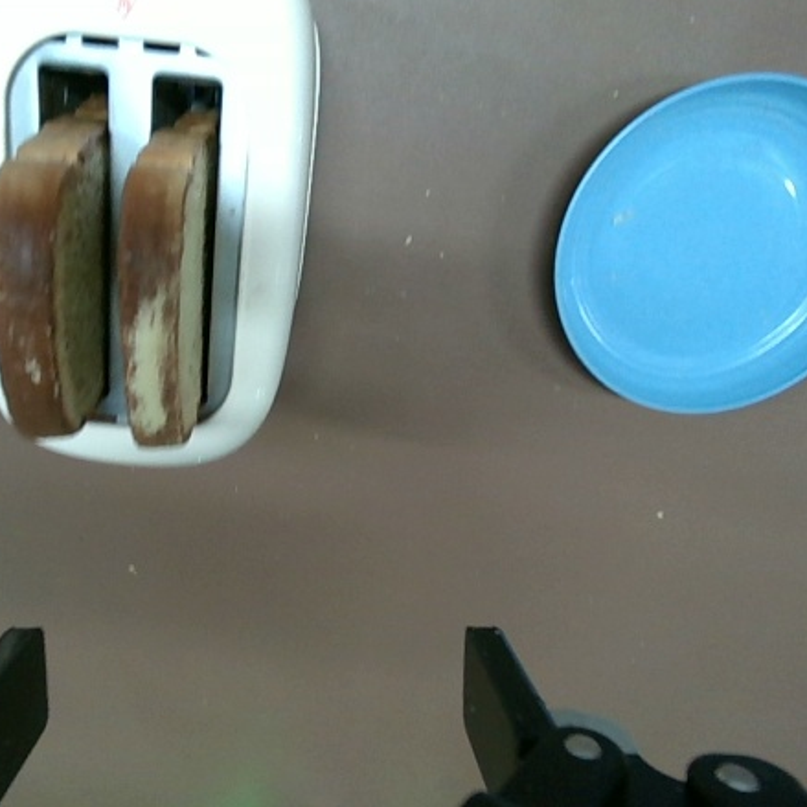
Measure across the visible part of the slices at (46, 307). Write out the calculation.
Real size ≈ 10.6 cm
Edge pixels: (45, 436), (48, 124)
Size in the image = √((48 − 45)² + (436 − 124)²) = 312 px
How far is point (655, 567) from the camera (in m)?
0.517
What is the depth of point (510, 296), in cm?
44.6
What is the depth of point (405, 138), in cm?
41.3
